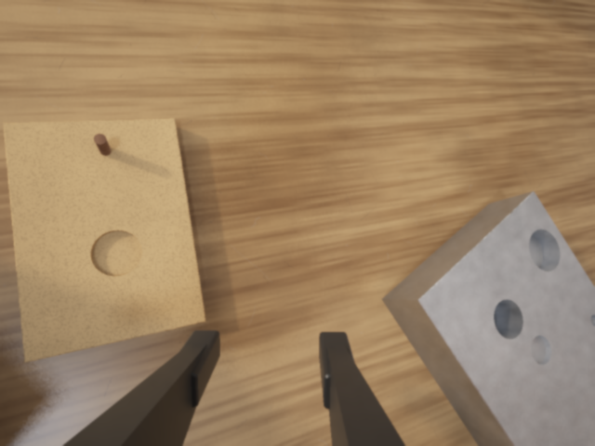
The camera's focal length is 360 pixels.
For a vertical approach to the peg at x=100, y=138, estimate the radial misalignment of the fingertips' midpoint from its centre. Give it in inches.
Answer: about 4.4 in
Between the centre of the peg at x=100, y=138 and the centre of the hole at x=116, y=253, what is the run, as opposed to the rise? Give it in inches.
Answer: about 2.0 in
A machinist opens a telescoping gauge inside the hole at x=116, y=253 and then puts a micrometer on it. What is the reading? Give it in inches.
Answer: about 0.9 in
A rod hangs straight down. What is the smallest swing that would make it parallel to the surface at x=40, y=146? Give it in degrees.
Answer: about 90 deg
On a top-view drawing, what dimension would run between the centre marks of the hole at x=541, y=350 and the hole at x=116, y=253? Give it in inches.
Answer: about 9.4 in
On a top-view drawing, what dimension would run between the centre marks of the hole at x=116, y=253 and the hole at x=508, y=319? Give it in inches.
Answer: about 8.4 in
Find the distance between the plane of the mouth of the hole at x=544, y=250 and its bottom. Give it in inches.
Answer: about 0.4 in
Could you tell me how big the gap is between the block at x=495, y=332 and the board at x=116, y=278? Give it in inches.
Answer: about 4.2 in
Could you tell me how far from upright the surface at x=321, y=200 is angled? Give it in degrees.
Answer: about 90 deg
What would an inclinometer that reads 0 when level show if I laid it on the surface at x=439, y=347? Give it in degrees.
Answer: about 90 deg
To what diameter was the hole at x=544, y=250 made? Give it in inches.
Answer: about 1.1 in
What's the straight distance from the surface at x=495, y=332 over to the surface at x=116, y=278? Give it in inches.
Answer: about 8.0 in
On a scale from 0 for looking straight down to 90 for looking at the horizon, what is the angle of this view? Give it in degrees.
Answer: about 22 deg
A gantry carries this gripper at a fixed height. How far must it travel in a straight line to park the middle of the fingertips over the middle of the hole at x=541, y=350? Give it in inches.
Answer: about 6.9 in
